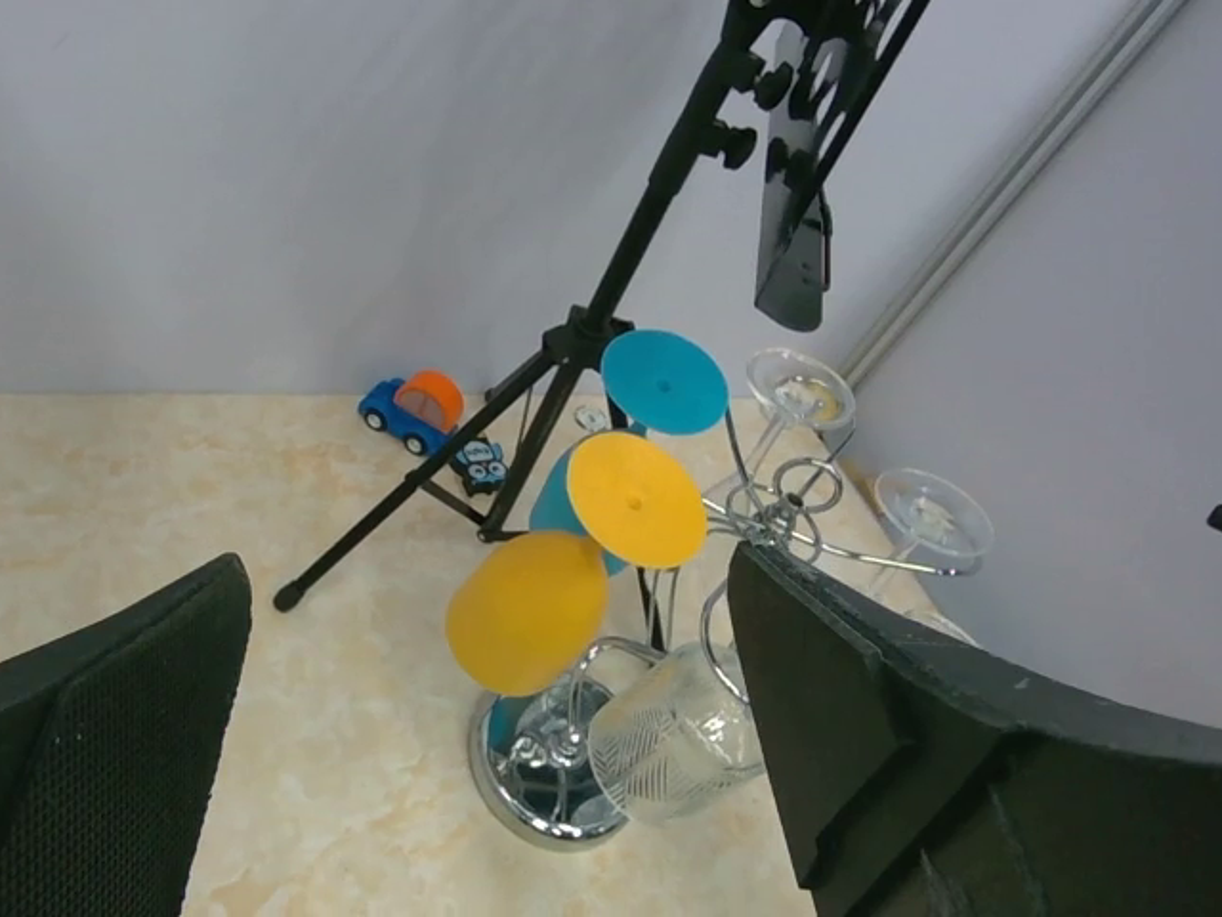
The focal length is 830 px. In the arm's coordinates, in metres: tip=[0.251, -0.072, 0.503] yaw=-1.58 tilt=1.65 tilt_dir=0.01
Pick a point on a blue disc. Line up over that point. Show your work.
Blue disc: at (657, 371)
Spot straight below the gripper: below the image
Gap right in the image ≈ 0.137 m
Gap up in the image ≈ 0.273 m
Image right, in the arm's axes = (cos(yaw), sin(yaw)) = (cos(-1.58), sin(-1.58)) = (-0.009, -1.000)
Image up, in the arm's axes = (-sin(yaw), cos(yaw)) = (1.000, -0.009)
Move = gap right × image right + gap up × image up = 0.137 × (-0.009, -1.000) + 0.273 × (1.000, -0.009) = (0.272, -0.139) m
Goal = tip + move = (0.251, -0.072) + (0.272, -0.139) = (0.523, -0.211) m
Length of the move = √(0.272² + (-0.139)²) = 0.305 m
Lined up before the move (within 0.02 m)? 0.305 ≥ 0.02, so no
